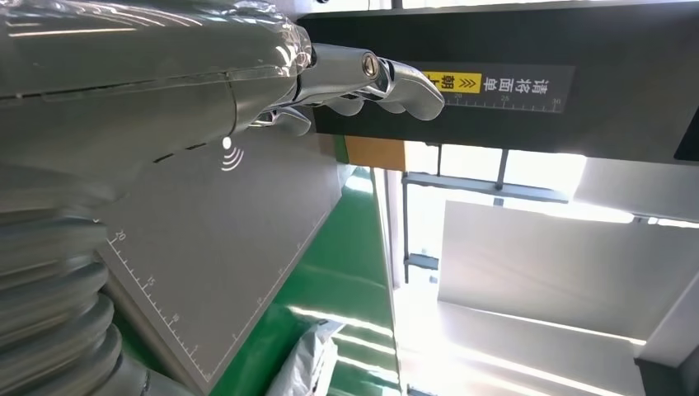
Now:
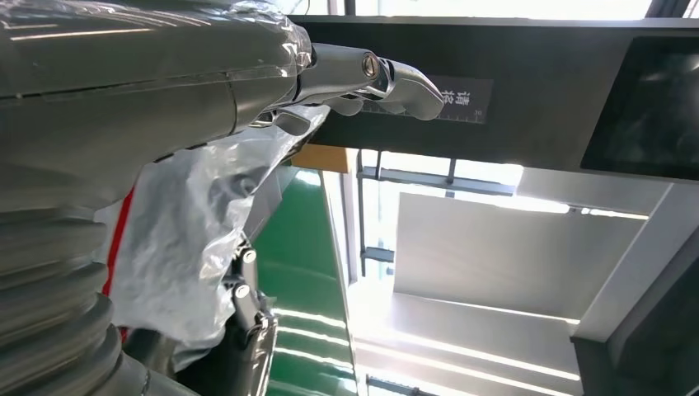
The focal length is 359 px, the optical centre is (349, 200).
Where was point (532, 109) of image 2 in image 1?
[617, 96]
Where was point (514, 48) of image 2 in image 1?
[600, 31]
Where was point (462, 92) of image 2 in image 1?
[540, 80]
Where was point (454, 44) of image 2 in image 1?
[532, 31]
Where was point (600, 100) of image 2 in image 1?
out of view
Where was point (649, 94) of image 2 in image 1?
out of view
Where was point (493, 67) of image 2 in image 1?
[574, 52]
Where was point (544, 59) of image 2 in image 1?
[635, 41]
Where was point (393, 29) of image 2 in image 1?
[466, 18]
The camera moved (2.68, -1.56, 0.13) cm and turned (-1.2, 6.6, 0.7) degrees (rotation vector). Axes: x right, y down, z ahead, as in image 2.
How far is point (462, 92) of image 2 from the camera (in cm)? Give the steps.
Match in image 1: (540, 80)
Lens distortion: small
Corrected for the turn = (540, 80) rotated by (1.2, -6.6, -0.7) degrees = (489, 76)
Parallax in x = 489 - 462 = 27 px
Pixels from centre = 489 - 349 = 140 px
Depth = (focal length * move right - pixels from centre * move ahead) / parallax = (359 * 2.68 - 140 * 0.13) / 27 = (962.12 - 18.2) / 27 = 943.92 / 27 = 35.0 cm
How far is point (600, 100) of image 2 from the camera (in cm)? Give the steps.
Match in image 1: out of view, so can't triangulate
Depth by eye ≈ 30.9 cm
